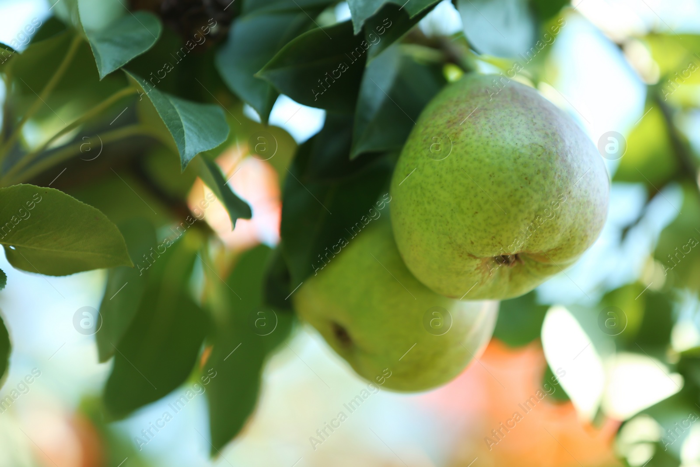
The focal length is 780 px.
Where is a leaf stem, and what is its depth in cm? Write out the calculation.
Position in the image: (70, 128)
Edges: (5, 176), (131, 87)
Size in pixels = sqrt((131 - 5)^2 + (176 - 87)^2) = 154 px
Physical size: about 5.0 cm
Distance from the camera = focal length * physical size / size in pixels = 780 * 5.0 / 154 = 25.3 cm
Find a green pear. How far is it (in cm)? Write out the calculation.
Position in the image: (495, 190)
Edges: (444, 295), (543, 97)
Size in pixels = sqrt((543 - 444)^2 + (295 - 97)^2) = 221 px
Physical size: about 6.1 cm
Distance from the camera = focal length * physical size / size in pixels = 780 * 6.1 / 221 = 21.5 cm
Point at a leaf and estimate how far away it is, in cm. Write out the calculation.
Position in the image: (241, 347)
Edges: (218, 451), (262, 245)
Size in pixels = sqrt((262 - 218)^2 + (451 - 245)^2) = 211 px
Physical size: about 8.4 cm
Distance from the camera = focal length * physical size / size in pixels = 780 * 8.4 / 211 = 31.1 cm
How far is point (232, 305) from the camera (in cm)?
31.8
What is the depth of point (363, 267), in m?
0.25
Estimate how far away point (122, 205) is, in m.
0.32
